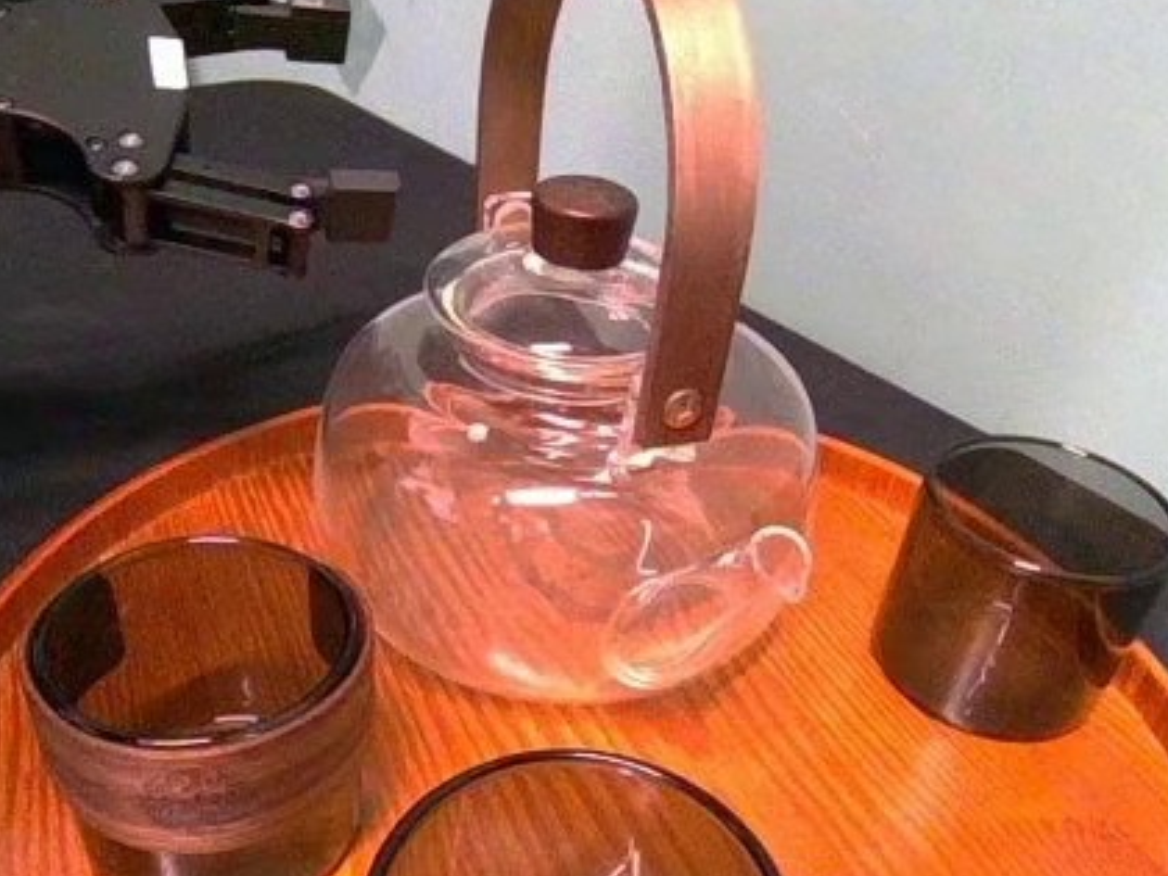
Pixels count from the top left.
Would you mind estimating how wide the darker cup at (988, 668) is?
6.3 centimetres
